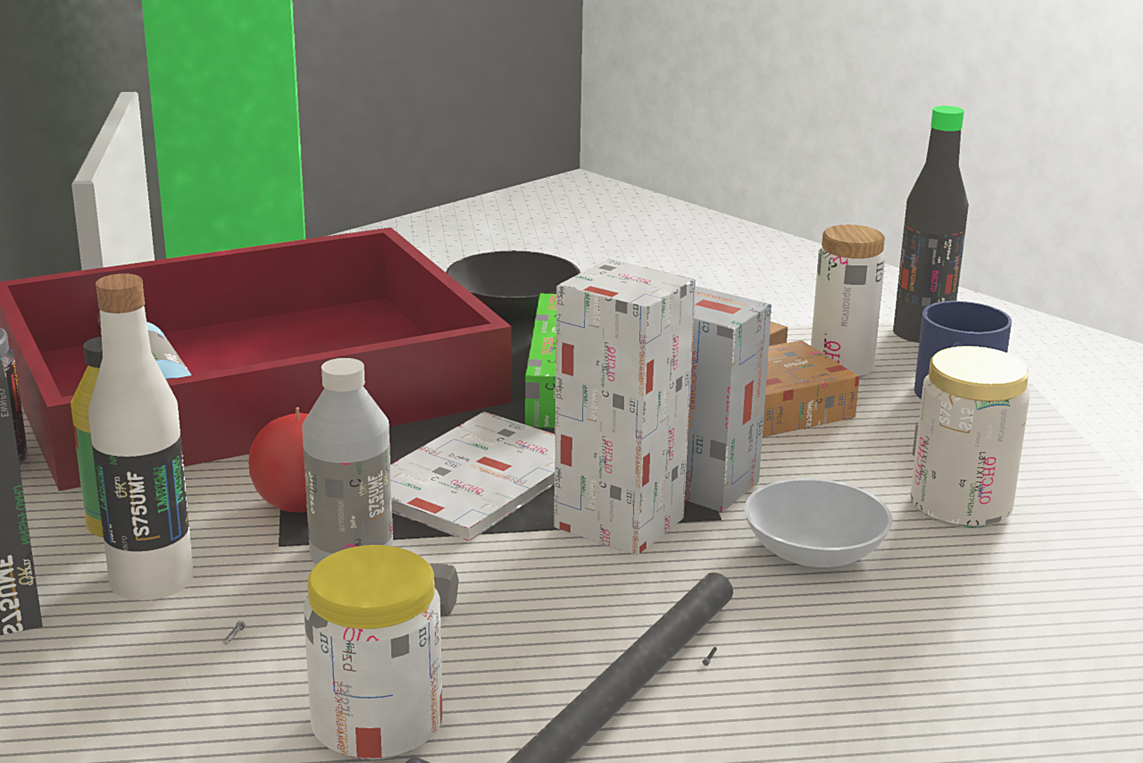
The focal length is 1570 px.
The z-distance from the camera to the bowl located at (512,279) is 5.5 ft.
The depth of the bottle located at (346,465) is 3.7 ft.
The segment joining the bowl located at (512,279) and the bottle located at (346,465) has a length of 2.0 ft.
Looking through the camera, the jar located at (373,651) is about 3.0 ft away.
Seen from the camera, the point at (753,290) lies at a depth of 13.4 ft.
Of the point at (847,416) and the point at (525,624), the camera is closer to the point at (525,624).
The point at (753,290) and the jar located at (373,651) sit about 10.7 ft from each other.
